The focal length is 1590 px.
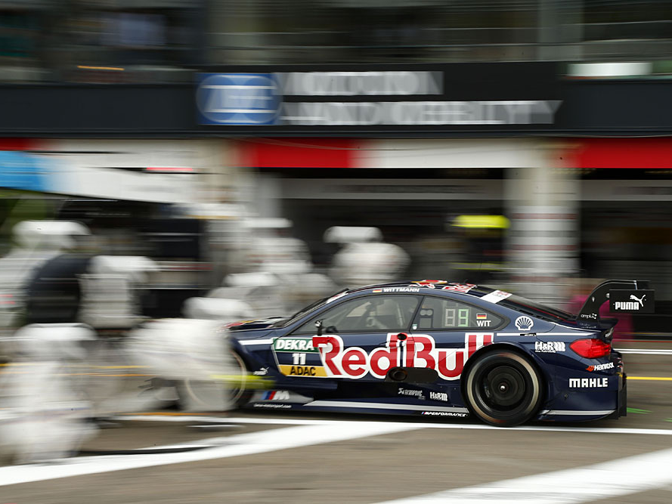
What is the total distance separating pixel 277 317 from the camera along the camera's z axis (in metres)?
15.0

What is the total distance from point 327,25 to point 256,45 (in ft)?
4.08

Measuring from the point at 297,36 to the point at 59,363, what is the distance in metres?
15.9

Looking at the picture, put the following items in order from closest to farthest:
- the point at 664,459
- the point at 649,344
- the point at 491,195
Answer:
1. the point at 664,459
2. the point at 649,344
3. the point at 491,195

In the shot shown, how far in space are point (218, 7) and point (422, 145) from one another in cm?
417

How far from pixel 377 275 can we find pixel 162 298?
15.3 feet

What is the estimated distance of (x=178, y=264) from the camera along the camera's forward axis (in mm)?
24644

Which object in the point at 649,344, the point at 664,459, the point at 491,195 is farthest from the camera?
the point at 491,195

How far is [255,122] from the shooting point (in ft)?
85.3

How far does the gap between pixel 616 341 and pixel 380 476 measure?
36.8ft

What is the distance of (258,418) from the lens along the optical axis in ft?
43.9

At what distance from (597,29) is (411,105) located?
10.3 feet

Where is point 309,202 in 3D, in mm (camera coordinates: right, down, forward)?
(-453, -854, 27295)

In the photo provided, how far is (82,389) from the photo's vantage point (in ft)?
37.8

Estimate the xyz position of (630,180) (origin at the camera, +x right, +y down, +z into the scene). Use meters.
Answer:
(4.72, -1.14, 25.57)

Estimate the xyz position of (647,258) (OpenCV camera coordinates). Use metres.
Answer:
(5.08, 0.10, 26.06)

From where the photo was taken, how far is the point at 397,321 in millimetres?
13417

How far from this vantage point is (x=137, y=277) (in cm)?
2130

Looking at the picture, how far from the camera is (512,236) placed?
25.5 meters

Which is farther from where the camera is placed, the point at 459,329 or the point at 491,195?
the point at 491,195

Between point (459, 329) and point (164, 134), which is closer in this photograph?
point (459, 329)

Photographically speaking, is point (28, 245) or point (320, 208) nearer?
point (28, 245)

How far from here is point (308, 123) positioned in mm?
25795
